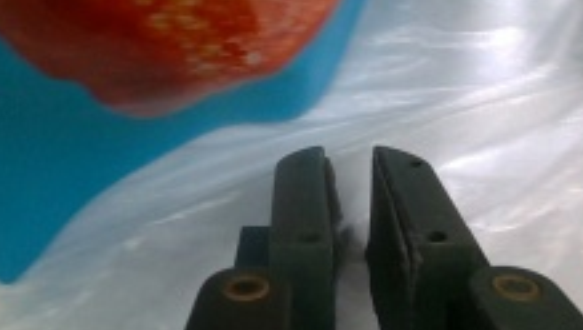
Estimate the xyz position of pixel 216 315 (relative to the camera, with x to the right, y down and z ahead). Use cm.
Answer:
(-0.8, 1.7, 6.5)

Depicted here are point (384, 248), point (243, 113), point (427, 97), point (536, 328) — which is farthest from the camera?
point (427, 97)

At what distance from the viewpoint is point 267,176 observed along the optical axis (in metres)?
0.114

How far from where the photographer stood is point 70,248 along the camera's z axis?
103 mm

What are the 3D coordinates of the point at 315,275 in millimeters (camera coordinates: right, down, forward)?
(3, 15, 77)

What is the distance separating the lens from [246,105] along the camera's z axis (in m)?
0.108

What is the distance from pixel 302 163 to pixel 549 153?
0.208 ft

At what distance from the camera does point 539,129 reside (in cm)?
13.8

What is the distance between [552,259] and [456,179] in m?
0.025

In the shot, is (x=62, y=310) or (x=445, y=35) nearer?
(x=62, y=310)

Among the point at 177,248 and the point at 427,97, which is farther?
the point at 427,97

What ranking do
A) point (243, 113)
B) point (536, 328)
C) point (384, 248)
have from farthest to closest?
1. point (243, 113)
2. point (384, 248)
3. point (536, 328)

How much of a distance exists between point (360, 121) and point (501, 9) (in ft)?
0.178

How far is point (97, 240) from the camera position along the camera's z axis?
100 mm

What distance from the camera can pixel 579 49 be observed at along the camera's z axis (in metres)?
0.147

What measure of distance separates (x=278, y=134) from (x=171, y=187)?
0.081 ft

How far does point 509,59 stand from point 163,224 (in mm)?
96

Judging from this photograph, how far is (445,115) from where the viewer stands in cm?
13.0

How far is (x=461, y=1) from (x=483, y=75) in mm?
22

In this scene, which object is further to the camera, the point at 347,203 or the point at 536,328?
the point at 347,203

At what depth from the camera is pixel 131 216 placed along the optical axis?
0.337 ft

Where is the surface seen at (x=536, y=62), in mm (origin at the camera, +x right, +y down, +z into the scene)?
(62, -26, 146)

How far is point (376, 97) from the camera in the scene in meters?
0.130
